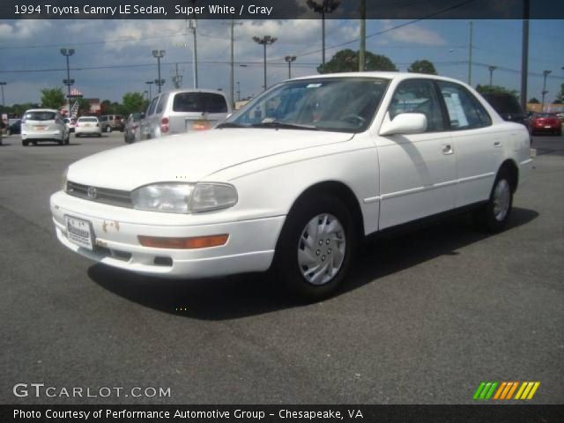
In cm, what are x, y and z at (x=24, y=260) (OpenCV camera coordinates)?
(-220, 42, 480)

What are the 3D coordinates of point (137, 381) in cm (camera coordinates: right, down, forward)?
(-68, 81, 267)

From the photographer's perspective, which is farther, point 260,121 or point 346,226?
point 260,121

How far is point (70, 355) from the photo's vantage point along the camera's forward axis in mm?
2953

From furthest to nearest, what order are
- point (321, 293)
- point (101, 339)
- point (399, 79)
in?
point (399, 79), point (321, 293), point (101, 339)

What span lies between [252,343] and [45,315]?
4.61 feet

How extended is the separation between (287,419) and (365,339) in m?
0.90

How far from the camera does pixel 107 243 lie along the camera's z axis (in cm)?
342

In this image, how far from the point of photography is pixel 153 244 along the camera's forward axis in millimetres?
3201

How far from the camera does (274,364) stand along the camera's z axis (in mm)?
2850

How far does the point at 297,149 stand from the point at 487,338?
1.61 m

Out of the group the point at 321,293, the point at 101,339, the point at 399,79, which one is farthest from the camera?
the point at 399,79

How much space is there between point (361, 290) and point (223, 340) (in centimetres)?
126

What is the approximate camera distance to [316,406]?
97.0 inches

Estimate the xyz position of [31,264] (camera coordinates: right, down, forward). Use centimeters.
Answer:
(-208, 44, 466)

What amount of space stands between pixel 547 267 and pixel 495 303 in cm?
112

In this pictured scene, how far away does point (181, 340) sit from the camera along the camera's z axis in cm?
312

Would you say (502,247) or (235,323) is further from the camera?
(502,247)

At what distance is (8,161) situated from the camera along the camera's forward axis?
15.0 meters

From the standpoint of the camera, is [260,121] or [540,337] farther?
[260,121]

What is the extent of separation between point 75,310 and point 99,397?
3.95 ft

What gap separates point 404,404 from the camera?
248cm

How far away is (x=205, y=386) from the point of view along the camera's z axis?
2619mm
